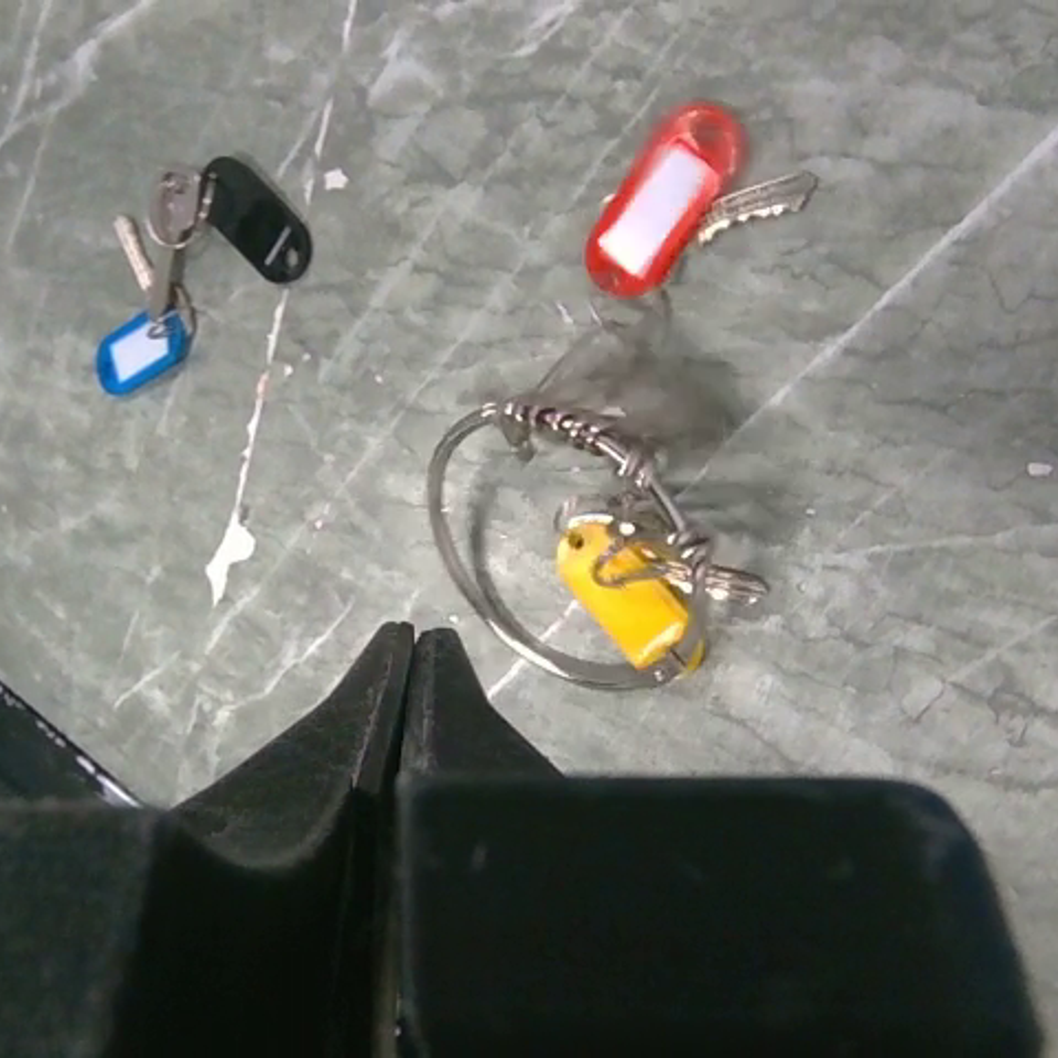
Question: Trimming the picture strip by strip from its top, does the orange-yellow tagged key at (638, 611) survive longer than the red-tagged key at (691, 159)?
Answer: yes

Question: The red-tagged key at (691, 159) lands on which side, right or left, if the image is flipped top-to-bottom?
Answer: right

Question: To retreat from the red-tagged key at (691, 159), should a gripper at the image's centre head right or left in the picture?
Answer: left

